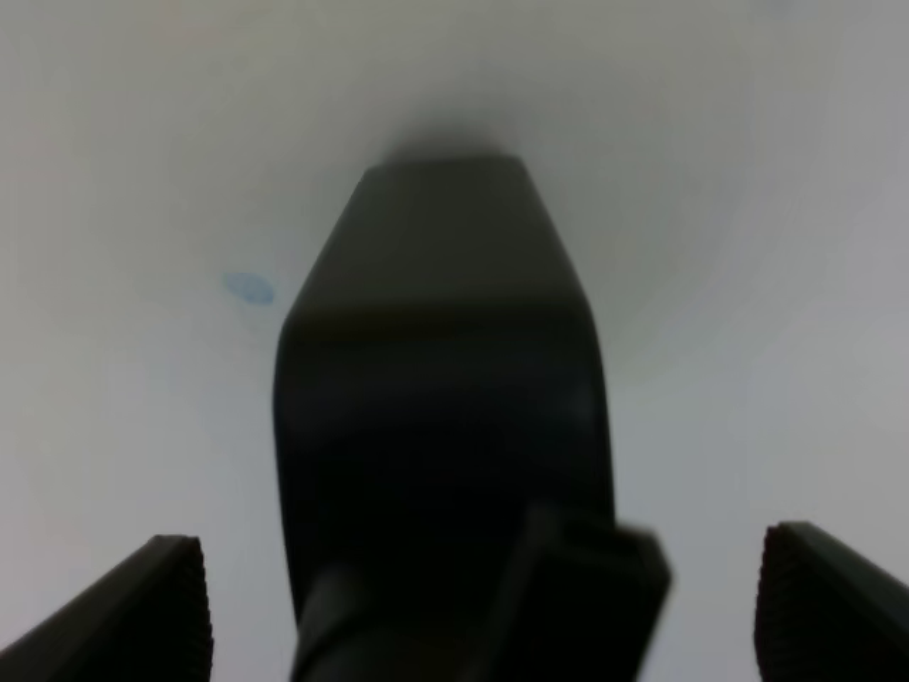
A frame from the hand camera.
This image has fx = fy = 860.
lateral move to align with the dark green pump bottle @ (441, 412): Left 0.2 inches
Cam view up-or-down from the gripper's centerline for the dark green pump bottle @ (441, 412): Up
